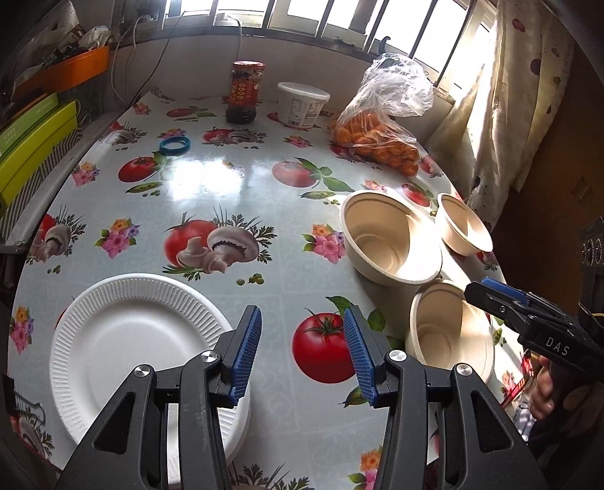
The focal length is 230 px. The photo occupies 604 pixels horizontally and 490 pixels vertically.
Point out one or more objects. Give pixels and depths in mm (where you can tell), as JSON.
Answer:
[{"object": "sauce jar", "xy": [245, 92], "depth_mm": 365}, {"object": "blue ring", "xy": [173, 144]}, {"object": "white tub", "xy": [302, 103], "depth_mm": 407}]

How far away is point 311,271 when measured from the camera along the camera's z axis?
24.0cm

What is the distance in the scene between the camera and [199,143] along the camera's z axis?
1.114ft

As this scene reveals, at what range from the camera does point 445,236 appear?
317 mm

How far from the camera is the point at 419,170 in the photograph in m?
0.484

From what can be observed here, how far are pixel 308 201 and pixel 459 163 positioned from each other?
645 mm

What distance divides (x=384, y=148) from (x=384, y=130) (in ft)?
0.168

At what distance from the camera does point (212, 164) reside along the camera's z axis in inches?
12.20

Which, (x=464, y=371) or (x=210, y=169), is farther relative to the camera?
(x=210, y=169)

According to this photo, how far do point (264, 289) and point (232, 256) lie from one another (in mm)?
49

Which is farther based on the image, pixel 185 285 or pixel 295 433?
pixel 185 285

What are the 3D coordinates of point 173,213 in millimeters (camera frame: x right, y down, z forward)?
(-149, -46, 240)

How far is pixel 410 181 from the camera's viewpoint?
1.445ft

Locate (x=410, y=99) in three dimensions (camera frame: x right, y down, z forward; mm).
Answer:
(189, -266, 302)

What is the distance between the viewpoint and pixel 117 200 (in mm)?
229

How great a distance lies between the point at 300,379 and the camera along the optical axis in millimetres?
171

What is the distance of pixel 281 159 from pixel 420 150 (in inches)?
15.56

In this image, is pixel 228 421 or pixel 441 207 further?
pixel 441 207
